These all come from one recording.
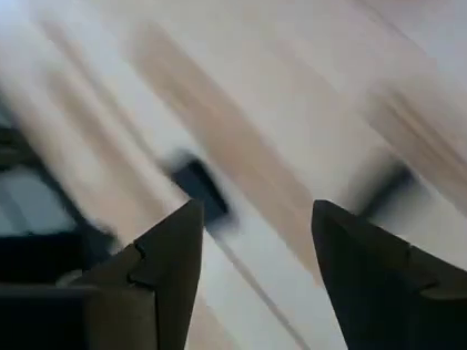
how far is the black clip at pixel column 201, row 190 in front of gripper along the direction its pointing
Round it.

0.14 m

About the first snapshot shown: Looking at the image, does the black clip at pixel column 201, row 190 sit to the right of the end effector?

no

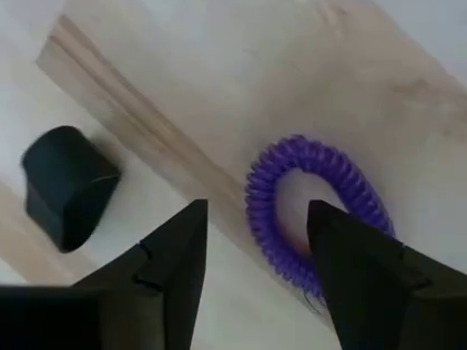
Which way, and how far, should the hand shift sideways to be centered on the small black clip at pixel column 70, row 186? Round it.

0.06 m to the left

